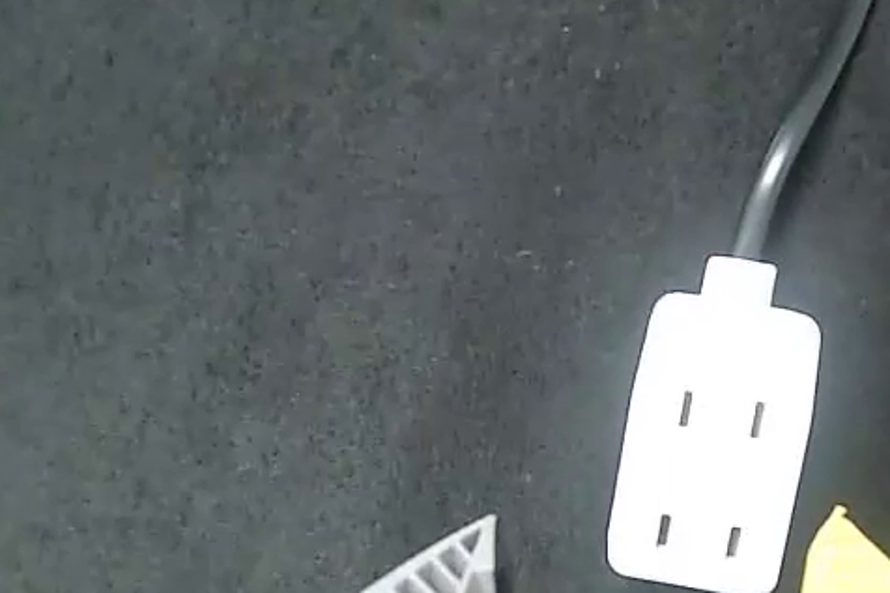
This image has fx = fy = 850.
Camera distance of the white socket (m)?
0.139 metres
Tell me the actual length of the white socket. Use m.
0.056 metres
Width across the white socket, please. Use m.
0.030 metres
